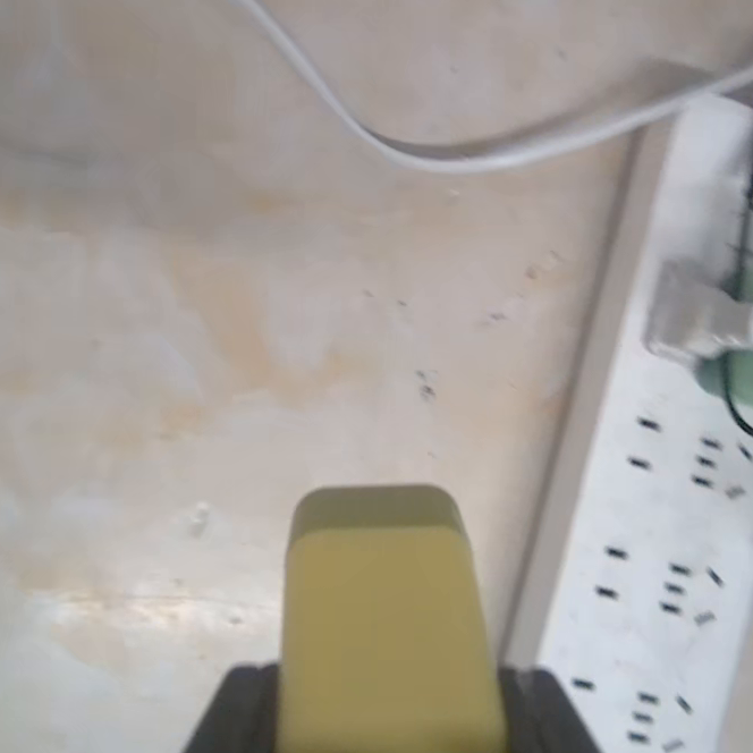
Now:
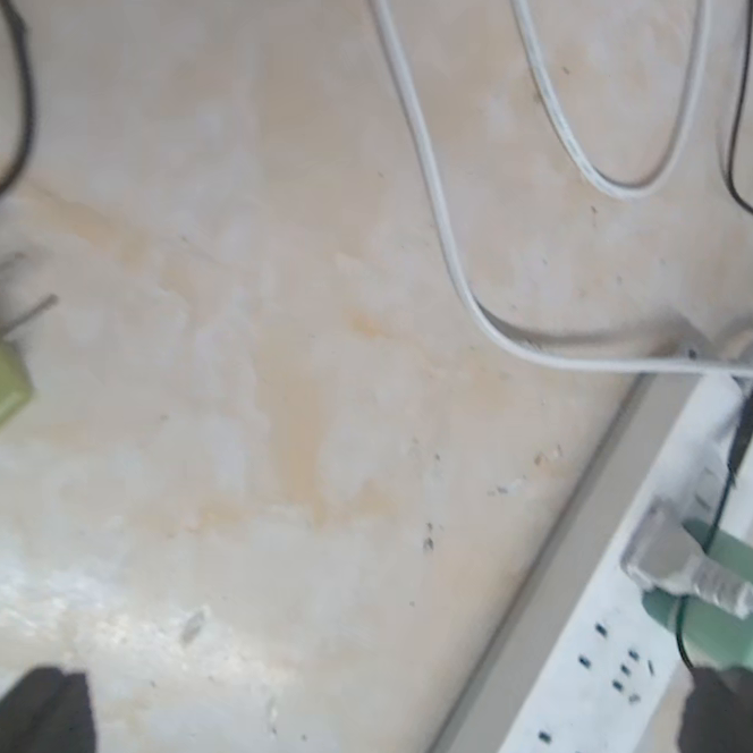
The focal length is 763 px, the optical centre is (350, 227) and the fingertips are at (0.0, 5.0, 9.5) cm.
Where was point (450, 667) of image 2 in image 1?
[509, 512]
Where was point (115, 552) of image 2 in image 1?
[98, 472]
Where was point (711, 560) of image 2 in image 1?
[734, 303]
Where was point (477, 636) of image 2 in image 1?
[529, 473]
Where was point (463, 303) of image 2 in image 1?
[363, 142]
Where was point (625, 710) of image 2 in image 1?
[725, 507]
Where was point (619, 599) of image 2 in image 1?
[660, 384]
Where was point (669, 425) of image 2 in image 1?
[658, 178]
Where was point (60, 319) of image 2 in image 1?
out of view
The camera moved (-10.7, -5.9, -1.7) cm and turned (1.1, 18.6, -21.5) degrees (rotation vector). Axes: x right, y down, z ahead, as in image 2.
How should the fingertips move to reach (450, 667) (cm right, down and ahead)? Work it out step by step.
Same point in image 1: (509, 512)
Lens distortion: small
Corrected for the turn = (509, 512) rotated by (-1.1, -18.6, 21.5) degrees = (144, 524)
Parallax in x = 144 - 450 = -306 px
Pixels from centre = 144 - 350 = -206 px
Depth = (focal length * move right - pixels from centre * move ahead) / parallax = (763 * (-10.7) - (-206) * (-1.7)) / (-306) = (-8164.1 - 350.2) / (-306) = -8514.3 / (-306) = 27.8 cm
Right of the camera ~ 3.6 cm
Down from the camera ~ 15.0 cm
Offset = (right, down, depth) - fingertips = (3.6, 15.0, 27.8) - (0.0, 5.0, 9.5) = (3.6, 10.0, 18.3) cm
Between the fingers? no
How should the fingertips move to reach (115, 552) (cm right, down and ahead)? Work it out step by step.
Same point in image 1: (98, 472)
Lens distortion: small
Corrected for the turn = (98, 472) rotated by (-1.1, -18.6, 21.5) degrees = (-319, 355)
Parallax in x = -319 - 115 = -434 px
Pixels from centre = -319 - 350 = -669 px
Depth = (focal length * move right - pixels from centre * move ahead) / parallax = (763 * (-10.7) - (-669) * (-1.7)) / (-434) = (-8164.1 - 1137.3) / (-434) = -9301.4 / (-434) = 21.4 cm
Right of the camera ~ -6.6 cm
Down from the camera ~ 8.6 cm
Offset = (right, down, depth) - fingertips = (-6.6, 8.6, 21.4) - (0.0, 5.0, 9.5) = (-6.6, 3.6, 11.9) cm
Between the fingers? no
